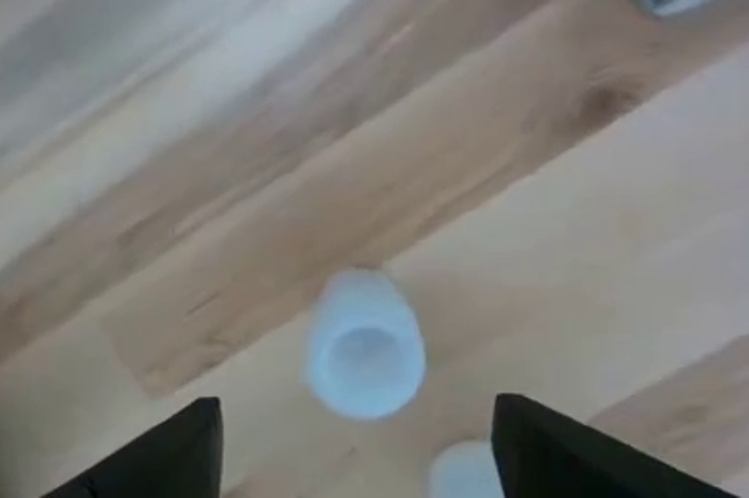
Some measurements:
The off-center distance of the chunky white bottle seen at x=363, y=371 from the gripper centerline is 6 millimetres right.
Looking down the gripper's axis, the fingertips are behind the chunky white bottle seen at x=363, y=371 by 48 millimetres.
